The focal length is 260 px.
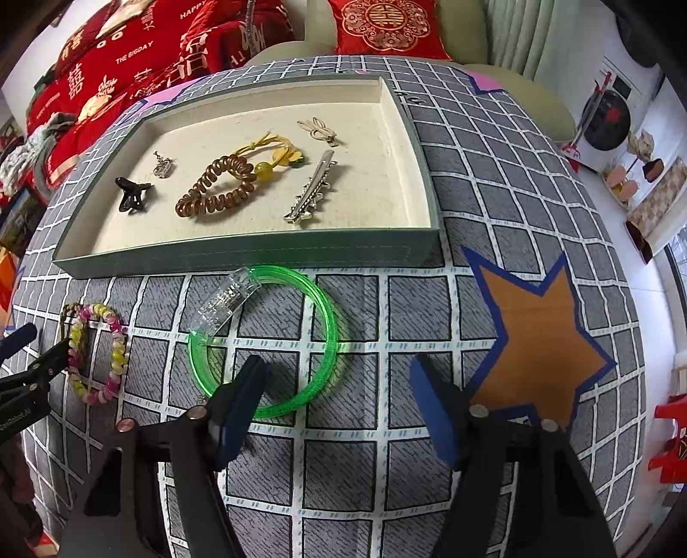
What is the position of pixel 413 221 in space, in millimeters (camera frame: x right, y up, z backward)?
(46, 43, -149)

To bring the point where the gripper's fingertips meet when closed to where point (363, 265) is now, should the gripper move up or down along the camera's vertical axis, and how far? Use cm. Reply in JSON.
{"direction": "up", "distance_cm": 5.2}

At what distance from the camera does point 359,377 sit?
0.122 meters

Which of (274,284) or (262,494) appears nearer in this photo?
(262,494)

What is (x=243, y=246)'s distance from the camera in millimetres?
122

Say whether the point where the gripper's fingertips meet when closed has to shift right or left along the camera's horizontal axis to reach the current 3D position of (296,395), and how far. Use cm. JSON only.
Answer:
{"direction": "left", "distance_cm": 2.0}

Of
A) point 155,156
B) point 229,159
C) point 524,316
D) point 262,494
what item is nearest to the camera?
point 262,494

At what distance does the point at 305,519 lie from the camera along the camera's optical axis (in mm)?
92

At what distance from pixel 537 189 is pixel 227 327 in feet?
0.905

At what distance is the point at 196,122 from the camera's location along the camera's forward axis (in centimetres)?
22.9

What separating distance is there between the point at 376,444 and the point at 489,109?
1.289 feet

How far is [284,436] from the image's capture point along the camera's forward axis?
0.111 metres

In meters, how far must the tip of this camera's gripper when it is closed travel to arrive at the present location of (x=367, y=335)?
0.021

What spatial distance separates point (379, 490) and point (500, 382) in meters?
0.083

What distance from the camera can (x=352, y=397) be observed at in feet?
0.387

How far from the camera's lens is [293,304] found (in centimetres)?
13.8

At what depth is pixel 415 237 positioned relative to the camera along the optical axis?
117mm

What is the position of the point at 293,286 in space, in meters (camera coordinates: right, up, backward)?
(-0.023, 0.004, -0.143)

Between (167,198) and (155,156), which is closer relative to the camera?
(167,198)

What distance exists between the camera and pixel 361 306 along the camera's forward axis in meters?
0.136

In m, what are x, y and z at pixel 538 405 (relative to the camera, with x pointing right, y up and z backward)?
(0.116, -0.064, -0.109)

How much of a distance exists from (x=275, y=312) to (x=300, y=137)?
15.5cm

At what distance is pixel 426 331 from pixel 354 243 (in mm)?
58

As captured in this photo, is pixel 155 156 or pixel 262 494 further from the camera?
pixel 155 156

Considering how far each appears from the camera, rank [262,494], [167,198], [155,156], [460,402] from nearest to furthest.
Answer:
[460,402]
[262,494]
[167,198]
[155,156]

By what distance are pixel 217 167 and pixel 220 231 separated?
0.159 ft

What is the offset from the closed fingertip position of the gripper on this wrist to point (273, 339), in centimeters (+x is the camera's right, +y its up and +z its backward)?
(-3.3, 1.3, -0.1)
